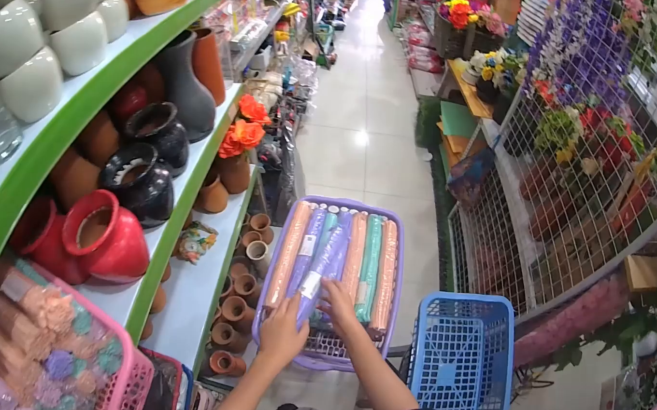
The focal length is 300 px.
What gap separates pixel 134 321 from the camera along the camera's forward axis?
1.437 ft

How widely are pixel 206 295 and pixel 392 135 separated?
1855 millimetres

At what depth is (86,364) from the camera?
28.6cm

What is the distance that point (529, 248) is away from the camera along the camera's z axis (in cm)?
94.3

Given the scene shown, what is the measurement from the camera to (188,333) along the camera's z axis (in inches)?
30.42

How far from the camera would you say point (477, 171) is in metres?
1.36

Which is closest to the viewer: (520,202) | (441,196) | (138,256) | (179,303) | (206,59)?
(138,256)

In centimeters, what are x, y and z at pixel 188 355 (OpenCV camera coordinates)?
(-39.6, 46.4, 73.1)

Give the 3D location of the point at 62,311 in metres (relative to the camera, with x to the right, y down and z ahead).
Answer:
(-0.319, 0.144, 0.237)

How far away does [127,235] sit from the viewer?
1.310 ft

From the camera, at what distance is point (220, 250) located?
0.95 meters

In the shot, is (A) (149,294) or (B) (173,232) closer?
(A) (149,294)

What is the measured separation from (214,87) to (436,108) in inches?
70.24

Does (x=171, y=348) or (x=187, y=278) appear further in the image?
(x=187, y=278)

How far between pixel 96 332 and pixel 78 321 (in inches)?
2.01

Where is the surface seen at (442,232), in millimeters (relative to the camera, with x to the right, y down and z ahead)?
(730, 179, 1790)

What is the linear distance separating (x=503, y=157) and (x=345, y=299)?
110.1 cm

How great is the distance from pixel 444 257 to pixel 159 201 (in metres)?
1.61

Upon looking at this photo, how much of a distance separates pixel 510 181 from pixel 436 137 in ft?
3.19

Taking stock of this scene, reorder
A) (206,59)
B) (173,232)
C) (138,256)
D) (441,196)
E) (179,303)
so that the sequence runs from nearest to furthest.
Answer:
1. (138,256)
2. (173,232)
3. (206,59)
4. (179,303)
5. (441,196)

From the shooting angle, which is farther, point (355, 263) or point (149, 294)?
point (355, 263)

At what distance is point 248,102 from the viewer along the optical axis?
0.85 meters

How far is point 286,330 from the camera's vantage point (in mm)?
474
